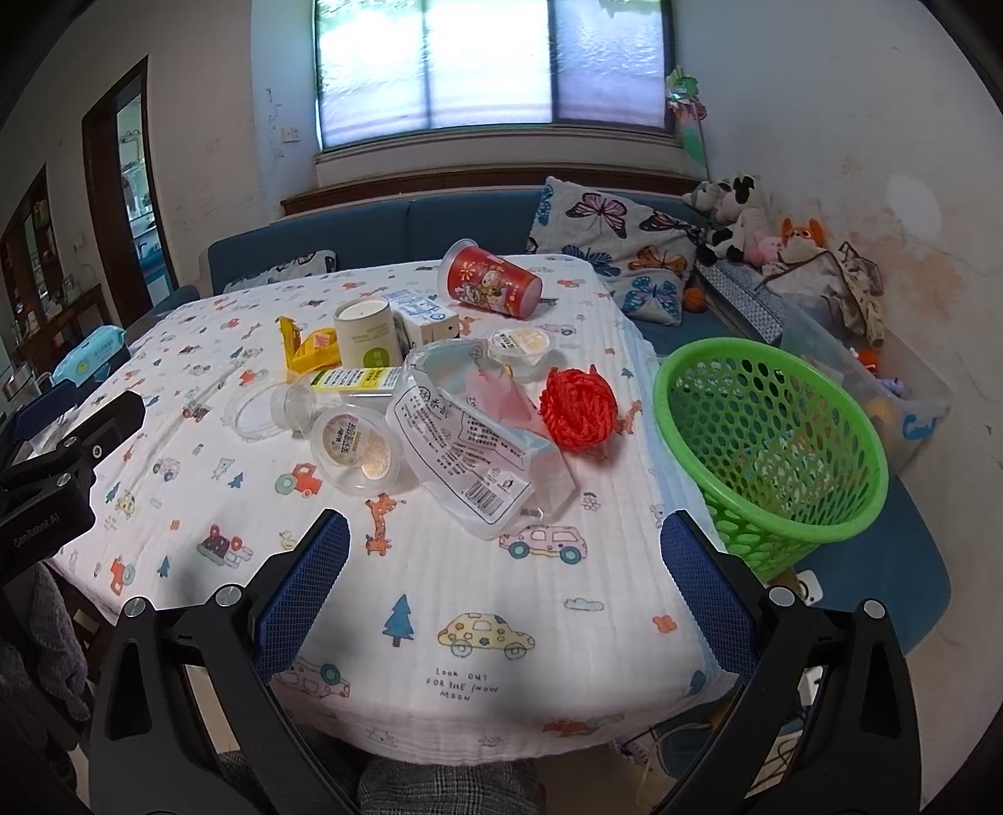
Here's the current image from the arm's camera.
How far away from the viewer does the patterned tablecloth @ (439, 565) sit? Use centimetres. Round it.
It's roughly 22 centimetres from the lens.
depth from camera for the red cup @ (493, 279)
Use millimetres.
I'd say 451 millimetres.
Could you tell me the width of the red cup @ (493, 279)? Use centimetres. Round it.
Somewhere near 7 centimetres.
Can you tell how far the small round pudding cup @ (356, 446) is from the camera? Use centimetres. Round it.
26 centimetres, roughly.
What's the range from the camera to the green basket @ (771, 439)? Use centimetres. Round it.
Maybe 42 centimetres.
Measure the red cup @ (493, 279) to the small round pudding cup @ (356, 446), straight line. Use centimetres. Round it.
The distance is about 28 centimetres.
